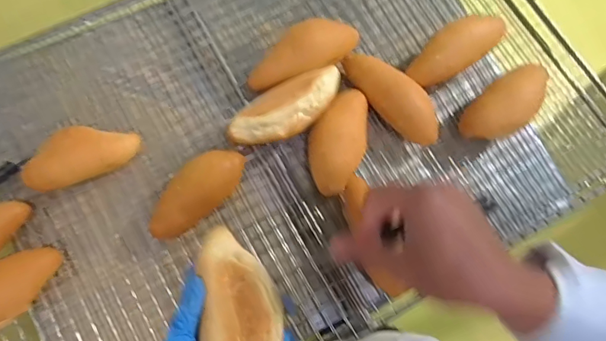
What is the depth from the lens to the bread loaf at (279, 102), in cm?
55.7
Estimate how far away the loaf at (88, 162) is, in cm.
54.1
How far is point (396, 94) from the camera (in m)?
0.544
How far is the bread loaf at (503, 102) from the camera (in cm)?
57.6
